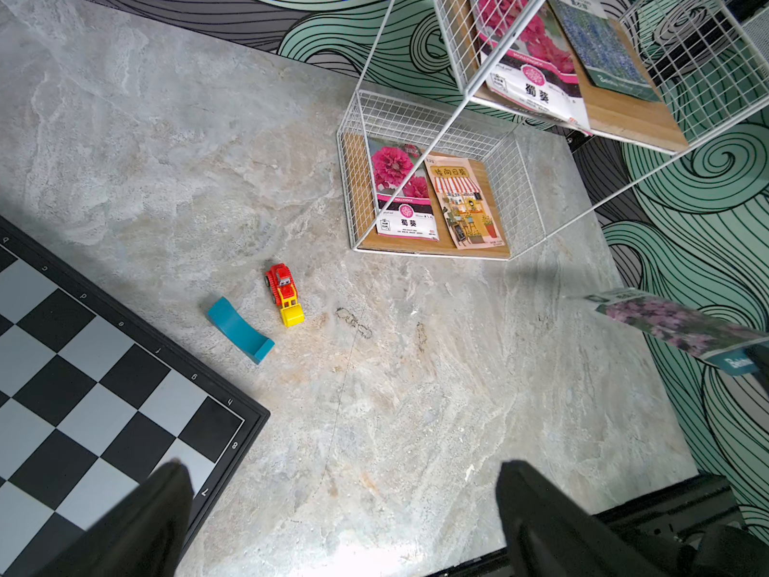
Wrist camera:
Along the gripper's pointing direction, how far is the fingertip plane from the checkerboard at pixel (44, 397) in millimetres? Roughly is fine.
138
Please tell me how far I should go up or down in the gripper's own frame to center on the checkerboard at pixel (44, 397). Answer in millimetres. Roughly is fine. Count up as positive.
-101
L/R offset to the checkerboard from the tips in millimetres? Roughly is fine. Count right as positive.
-245
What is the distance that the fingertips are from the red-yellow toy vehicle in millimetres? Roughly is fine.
306
